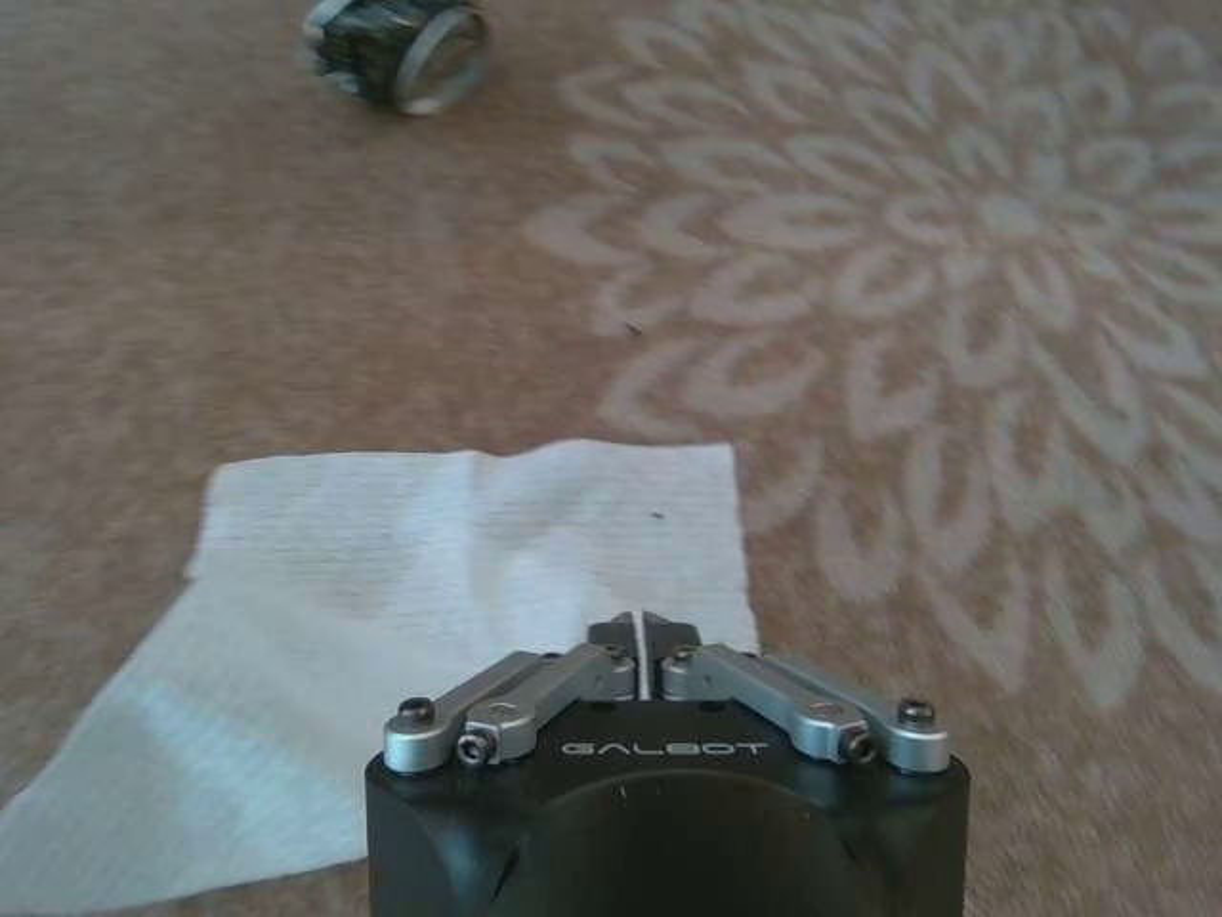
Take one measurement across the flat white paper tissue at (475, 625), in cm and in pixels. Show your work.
Physical size ≈ 20.7 cm
Edges: (91, 703), (744, 572)
Apparent size = √((744 − 91)² + (703 − 572)²) = 666 px
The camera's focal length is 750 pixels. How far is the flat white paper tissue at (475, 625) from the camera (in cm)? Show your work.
Distance from the camera = focal length × physical size ÷ apparent size = 750 × 20.7 ÷ 666 = 23.3 cm
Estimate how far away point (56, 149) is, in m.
0.329
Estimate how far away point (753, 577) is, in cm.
26.4
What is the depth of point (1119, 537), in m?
0.285
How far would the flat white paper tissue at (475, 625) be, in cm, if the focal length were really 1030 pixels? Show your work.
Distance from the camera = focal length × physical size ÷ apparent size = 1030 × 20.7 ÷ 666 = 32.0 cm
